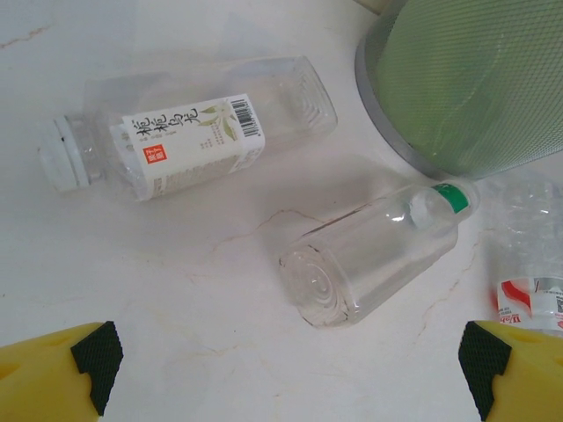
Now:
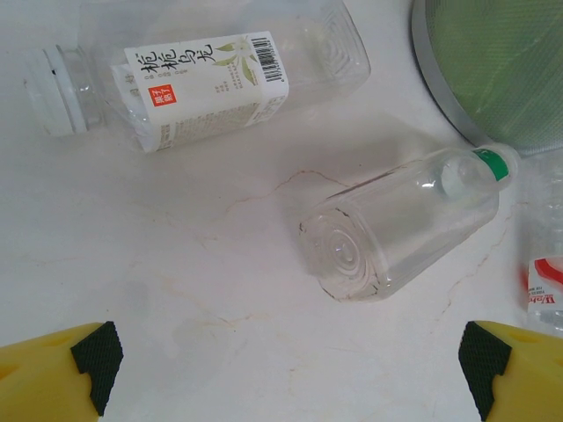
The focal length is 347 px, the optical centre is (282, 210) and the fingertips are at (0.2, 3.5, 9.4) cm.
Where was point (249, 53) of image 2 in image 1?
[229, 113]
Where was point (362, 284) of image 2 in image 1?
[335, 312]
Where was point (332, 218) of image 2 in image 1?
[305, 254]
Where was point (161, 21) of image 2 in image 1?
[153, 85]
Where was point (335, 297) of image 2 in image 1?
[313, 325]
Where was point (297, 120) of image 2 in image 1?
[276, 165]
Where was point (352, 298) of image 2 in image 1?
[328, 325]
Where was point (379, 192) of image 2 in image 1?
[347, 228]
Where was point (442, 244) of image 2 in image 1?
[407, 272]
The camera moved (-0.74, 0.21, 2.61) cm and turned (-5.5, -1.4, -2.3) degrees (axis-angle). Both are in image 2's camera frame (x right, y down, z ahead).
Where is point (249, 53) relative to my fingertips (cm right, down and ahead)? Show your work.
Match in image 1: (229, 113)
Lens distortion: small, but the shift is too small to rely on once the turn is undone
Depth ≈ 18.6 cm
Right of the camera = (x - centre x) · depth / focal length = (249 - 282) · 18.6 / 347 = -1.8 cm
Down from the camera = (y - centre y) · depth / focal length = (53 - 210) · 18.6 / 347 = -8.4 cm
From the fingertips = (right, down, depth) - fingertips = (-1.8, -8.4, 18.6) - (0.2, 3.5, 9.4) = (-2.0, -11.9, 9.2) cm
If I closed now, would that point be between the fingertips? no
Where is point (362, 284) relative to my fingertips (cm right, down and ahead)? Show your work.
Match in image 1: (335, 312)
Lens distortion: small
Corrected for the turn = (335, 312) rotated by (5.5, 1.4, 2.3) degrees = (339, 279)
Parallax in x = 339 - 362 = -23 px
Pixels from centre = 339 - 282 = 57 px
Depth = (focal length · move right - pixels from centre · move ahead) / parallax = (347 · (-0.74) - 57 · 2.61) / (-23) = (-256.78 - 148.77) / (-23) = -405.55 / (-23) = 17.6 cm
Right of the camera = (x - centre x) · depth / focal length = (362 - 282) · 17.6 / 347 = 4.1 cm
Down from the camera = (y - centre y) · depth / focal length = (284 - 210) · 17.6 / 347 = 3.8 cm
From the fingertips = (right, down, depth) - fingertips = (4.1, 3.8, 17.6) - (0.2, 3.5, 9.4) = (3.9, 0.3, 8.2) cm
If I closed now, would that point be between the fingertips? no
